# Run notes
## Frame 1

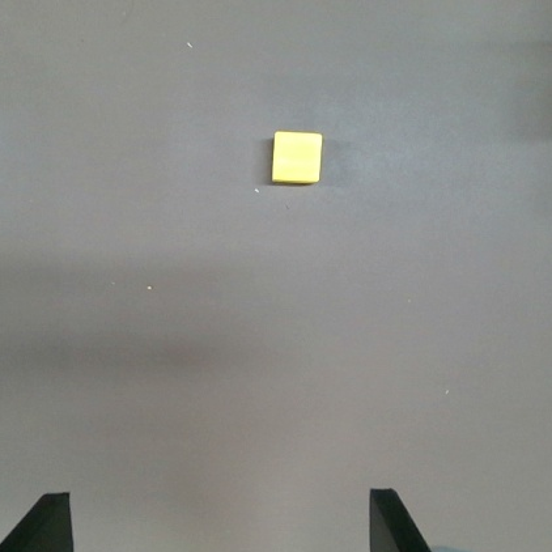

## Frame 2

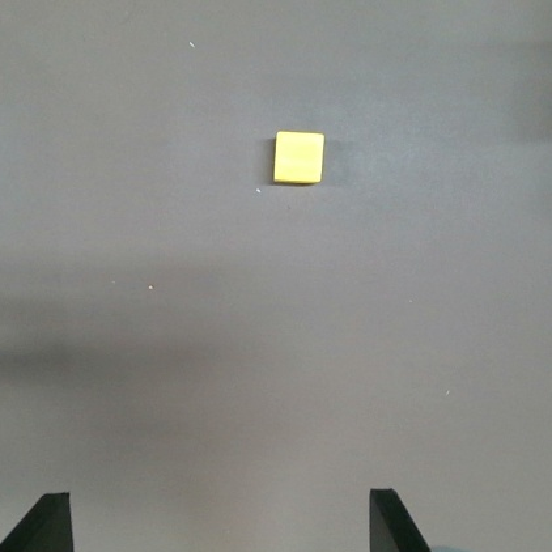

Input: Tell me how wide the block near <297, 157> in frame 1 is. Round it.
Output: Roughly 5 cm
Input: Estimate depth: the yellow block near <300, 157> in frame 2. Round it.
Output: Roughly 53 cm
